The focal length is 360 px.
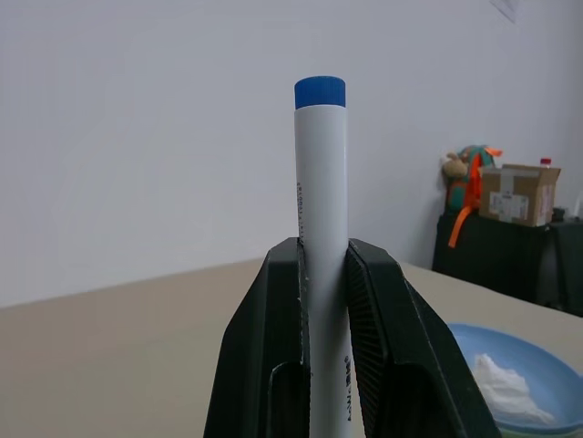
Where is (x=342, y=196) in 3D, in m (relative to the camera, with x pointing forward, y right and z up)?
(0.091, 0.013, 0.006)

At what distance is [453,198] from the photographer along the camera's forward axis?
1160 millimetres

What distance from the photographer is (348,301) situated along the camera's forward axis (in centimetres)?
8.9

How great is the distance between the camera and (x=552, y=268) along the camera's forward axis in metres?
1.00

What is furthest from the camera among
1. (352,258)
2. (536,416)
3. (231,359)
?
(536,416)

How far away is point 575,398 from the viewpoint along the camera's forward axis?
34.0 centimetres

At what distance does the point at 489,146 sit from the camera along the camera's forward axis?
125.0 centimetres

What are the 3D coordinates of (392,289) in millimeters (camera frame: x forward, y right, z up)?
(69, 20, -13)

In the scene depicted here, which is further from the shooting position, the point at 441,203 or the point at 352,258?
the point at 441,203

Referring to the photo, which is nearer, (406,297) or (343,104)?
(406,297)

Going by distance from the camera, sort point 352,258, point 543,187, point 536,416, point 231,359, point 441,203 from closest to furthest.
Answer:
1. point 231,359
2. point 352,258
3. point 536,416
4. point 543,187
5. point 441,203

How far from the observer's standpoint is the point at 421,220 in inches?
43.40

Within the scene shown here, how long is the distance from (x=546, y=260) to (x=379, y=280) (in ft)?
3.83

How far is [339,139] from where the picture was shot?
89 millimetres

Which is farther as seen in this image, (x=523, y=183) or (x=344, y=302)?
(x=523, y=183)

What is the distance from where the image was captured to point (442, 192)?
1140mm

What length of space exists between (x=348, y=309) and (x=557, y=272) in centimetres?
116.6

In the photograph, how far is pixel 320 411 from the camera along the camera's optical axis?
0.315ft

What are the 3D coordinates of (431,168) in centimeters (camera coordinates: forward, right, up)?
(107.5, 42.3, 15.8)

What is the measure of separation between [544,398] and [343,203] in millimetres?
394

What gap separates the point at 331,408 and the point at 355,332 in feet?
0.10

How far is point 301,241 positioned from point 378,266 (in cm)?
2.5

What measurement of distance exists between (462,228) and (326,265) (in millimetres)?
1175
